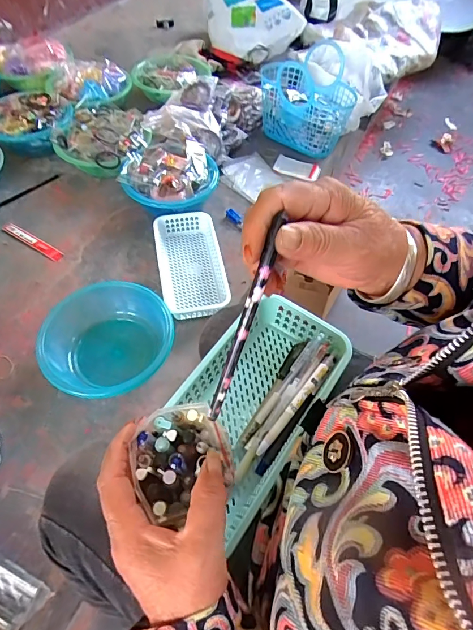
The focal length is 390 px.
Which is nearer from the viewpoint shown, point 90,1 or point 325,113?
point 325,113

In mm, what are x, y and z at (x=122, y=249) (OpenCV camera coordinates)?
(-260, -150, 893)

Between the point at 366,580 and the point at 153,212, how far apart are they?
85.7cm

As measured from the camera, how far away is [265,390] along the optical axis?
1.463 ft

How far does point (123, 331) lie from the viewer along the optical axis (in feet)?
2.532

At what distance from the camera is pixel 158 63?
1.338 meters

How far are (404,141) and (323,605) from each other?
169.8cm

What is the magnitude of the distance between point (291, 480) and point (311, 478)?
69 mm

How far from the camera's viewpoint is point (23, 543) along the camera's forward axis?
0.576m

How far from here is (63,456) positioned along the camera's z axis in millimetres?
648

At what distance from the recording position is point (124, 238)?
0.911m

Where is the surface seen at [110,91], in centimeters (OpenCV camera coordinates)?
(-37.4, -66.4, 115.4)

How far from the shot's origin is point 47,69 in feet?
4.019

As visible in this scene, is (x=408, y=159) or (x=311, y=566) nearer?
(x=311, y=566)

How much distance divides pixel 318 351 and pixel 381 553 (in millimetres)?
273

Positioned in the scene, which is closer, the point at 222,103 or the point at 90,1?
the point at 222,103

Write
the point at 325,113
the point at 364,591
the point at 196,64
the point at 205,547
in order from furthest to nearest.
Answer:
the point at 196,64, the point at 325,113, the point at 205,547, the point at 364,591

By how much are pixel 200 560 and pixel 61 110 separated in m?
1.232

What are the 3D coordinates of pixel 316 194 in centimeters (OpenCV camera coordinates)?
(4.8, -7.2, 22.9)

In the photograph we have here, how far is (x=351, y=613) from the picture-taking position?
0.167m

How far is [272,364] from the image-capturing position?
18.27 inches

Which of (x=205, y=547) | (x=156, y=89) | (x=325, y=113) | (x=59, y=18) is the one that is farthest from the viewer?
(x=59, y=18)

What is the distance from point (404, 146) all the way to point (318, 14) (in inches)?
28.70
